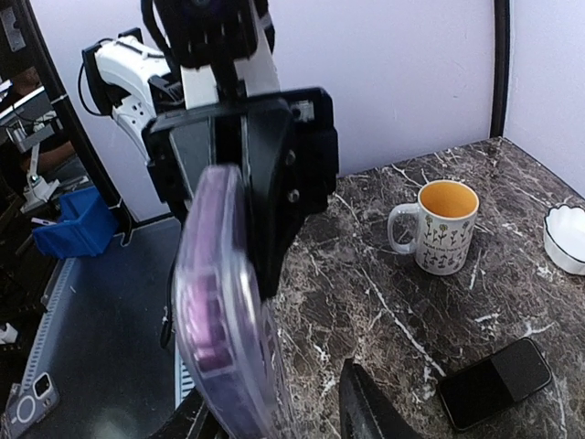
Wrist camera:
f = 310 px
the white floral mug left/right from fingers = Right by 20.2 cm
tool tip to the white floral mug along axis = 26.3 cm
